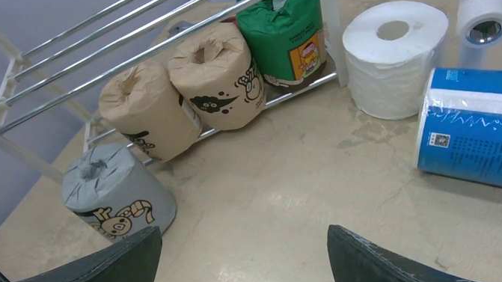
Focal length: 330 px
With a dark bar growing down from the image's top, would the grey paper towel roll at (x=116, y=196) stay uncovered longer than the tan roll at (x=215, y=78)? Yes.
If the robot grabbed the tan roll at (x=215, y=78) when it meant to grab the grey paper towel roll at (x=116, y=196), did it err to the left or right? Right.
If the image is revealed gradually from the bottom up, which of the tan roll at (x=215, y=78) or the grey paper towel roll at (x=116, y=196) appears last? The tan roll.
